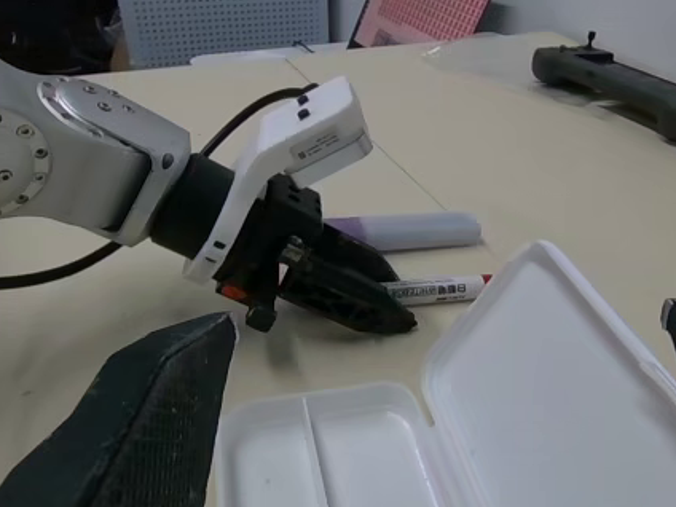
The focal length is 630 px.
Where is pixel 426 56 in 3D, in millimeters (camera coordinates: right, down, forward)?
(110, -244, 775)

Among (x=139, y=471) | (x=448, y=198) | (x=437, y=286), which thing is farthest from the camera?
(x=448, y=198)

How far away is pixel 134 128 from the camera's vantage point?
0.907 feet

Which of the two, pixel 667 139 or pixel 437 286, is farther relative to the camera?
pixel 667 139

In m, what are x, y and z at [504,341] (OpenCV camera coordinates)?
(0.067, 0.036, 0.249)

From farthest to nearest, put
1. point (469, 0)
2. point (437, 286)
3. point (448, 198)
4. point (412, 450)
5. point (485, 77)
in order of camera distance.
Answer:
point (469, 0) → point (485, 77) → point (448, 198) → point (437, 286) → point (412, 450)

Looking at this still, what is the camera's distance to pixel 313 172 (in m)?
0.28

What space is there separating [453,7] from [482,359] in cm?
91.7

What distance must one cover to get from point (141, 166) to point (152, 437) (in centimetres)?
22.1

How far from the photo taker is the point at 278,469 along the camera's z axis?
263 millimetres

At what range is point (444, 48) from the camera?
793mm

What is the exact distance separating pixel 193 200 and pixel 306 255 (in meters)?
0.06

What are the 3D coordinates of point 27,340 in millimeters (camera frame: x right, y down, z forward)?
(-159, 45, 336)

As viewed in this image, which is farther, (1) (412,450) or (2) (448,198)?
(2) (448,198)

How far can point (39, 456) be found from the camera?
0.213 feet

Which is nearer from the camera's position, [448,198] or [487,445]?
[487,445]

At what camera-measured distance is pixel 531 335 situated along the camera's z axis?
236 millimetres

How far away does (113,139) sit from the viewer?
0.27 meters

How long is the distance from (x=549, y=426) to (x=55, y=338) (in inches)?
9.92

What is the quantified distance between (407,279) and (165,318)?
5.33 inches

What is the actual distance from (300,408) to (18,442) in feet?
0.40

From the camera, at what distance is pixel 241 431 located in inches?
11.00

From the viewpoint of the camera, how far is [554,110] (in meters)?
0.64
